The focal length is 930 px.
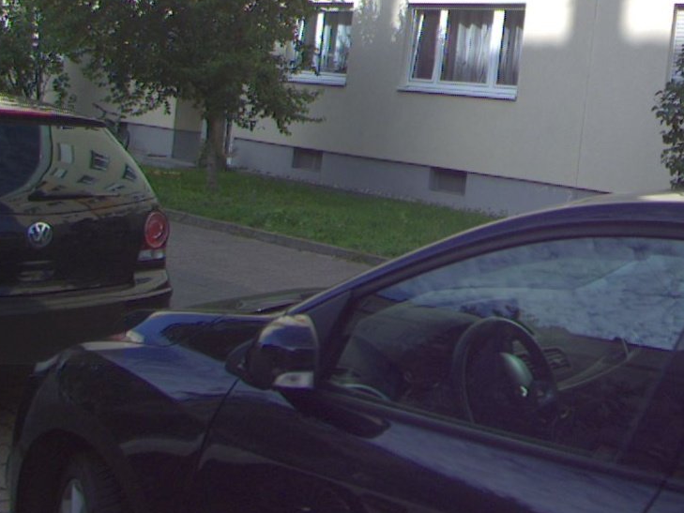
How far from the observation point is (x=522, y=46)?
13.3m

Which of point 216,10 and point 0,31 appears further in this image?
point 0,31

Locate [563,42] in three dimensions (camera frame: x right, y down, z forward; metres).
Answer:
(3.11, -2.92, 12.71)

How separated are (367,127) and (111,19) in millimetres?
4752

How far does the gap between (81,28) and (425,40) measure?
5440 mm

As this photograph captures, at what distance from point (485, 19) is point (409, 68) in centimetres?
156

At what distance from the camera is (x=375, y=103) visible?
15680 millimetres

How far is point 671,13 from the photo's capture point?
11390 mm

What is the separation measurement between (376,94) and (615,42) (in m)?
4.75

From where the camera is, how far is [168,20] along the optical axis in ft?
43.1

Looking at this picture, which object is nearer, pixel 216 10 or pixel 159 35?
pixel 216 10

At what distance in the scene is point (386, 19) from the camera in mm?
15460

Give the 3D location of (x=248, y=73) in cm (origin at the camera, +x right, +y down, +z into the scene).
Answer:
(-113, -223, 1212)

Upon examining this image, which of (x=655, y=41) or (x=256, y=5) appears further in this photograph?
(x=256, y=5)

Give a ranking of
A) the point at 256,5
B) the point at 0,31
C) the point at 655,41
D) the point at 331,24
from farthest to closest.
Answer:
the point at 0,31
the point at 331,24
the point at 256,5
the point at 655,41

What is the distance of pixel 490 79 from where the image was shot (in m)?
14.0

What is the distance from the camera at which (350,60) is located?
16097 millimetres

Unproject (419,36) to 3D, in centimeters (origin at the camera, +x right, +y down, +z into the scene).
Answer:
(128, -350, 1528)

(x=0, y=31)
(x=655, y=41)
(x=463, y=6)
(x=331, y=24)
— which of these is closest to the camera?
(x=655, y=41)

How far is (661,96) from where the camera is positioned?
1154 cm

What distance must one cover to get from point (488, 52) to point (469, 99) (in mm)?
987

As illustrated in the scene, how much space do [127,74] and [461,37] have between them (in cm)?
503

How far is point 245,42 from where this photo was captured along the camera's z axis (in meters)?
13.0
